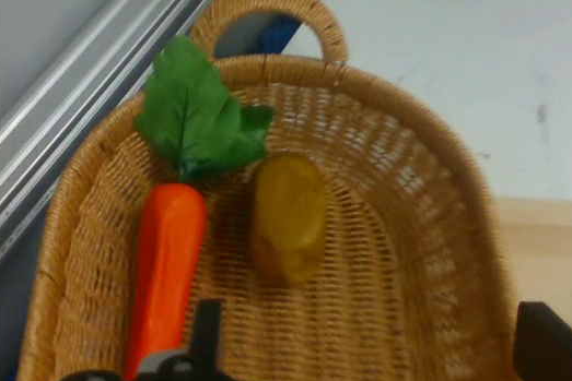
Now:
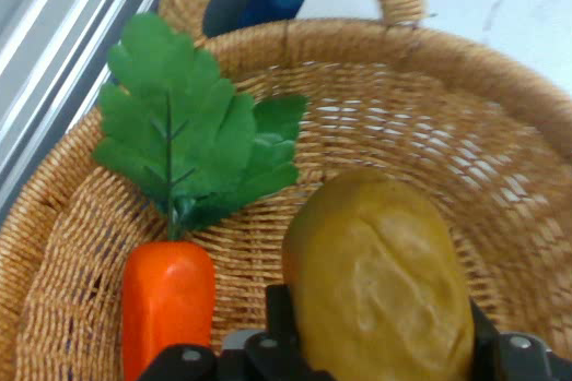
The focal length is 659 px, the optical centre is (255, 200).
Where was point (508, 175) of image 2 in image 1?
[399, 167]
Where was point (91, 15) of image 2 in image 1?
[117, 66]
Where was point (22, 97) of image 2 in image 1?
[58, 117]
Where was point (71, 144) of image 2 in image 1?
[123, 111]
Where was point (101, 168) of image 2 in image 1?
[136, 133]
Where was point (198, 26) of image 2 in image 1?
[212, 49]
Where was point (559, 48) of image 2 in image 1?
[440, 104]
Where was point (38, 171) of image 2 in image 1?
[101, 123]
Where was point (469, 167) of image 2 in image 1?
[377, 162]
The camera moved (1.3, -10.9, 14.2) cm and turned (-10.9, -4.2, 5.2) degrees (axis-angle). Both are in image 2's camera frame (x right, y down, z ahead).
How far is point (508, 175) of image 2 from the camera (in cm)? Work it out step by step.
In image 1: (399, 167)
Lens distortion: small
Without the rotation = (399, 167) rotated by (10.9, 4.2, -5.2) degrees = (446, 21)
Disparity in y = 21 - 175 = -154 px
Pixels from centre = 21 - 200 = -179 px
Depth = (focal length × move down - pixels from centre × move ahead) / disparity = (659 × (-10.9) - (-179) × 14.2) / (-154) = (-7183.1 - (-2541.8)) / (-154) = -4641.3 / (-154) = 30.1 cm
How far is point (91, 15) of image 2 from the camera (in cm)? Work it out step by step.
In image 1: (117, 66)
Lens distortion: small
Without the rotation = (117, 66) rotated by (10.9, 4.2, -5.2) degrees = (143, -57)
Disparity in y = -57 - 15 = -72 px
Pixels from centre = -57 - 200 = -257 px
Depth = (focal length × move down - pixels from centre × move ahead) / disparity = (659 × (-10.9) - (-257) × 14.2) / (-72) = (-7183.1 - (-3649.4)) / (-72) = -3533.7 / (-72) = 49.1 cm
